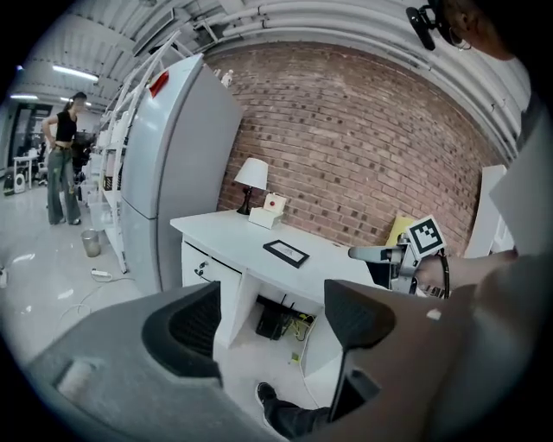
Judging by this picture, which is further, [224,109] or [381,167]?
[381,167]

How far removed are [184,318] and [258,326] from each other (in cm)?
103.8

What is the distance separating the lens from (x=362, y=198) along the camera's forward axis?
0.771m

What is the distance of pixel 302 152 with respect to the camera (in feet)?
2.712

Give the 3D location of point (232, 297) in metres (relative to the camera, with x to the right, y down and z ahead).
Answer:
(-0.172, 0.309, 0.459)

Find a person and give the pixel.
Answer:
(61, 155)

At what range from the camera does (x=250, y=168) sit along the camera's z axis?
74.3 centimetres

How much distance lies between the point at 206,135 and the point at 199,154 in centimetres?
12.1

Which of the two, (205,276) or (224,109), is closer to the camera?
(205,276)

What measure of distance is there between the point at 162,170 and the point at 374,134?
50.03 inches

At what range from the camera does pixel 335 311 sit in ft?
0.231

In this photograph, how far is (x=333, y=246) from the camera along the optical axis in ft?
2.458

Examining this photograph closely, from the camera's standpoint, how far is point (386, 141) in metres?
0.658

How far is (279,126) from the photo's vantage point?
83.6cm

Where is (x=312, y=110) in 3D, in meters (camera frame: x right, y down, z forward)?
(0.264, -0.783, 0.758)

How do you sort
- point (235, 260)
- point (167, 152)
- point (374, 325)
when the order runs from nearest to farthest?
point (374, 325)
point (235, 260)
point (167, 152)

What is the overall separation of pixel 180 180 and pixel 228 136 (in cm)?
46.5

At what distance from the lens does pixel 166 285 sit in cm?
64.9
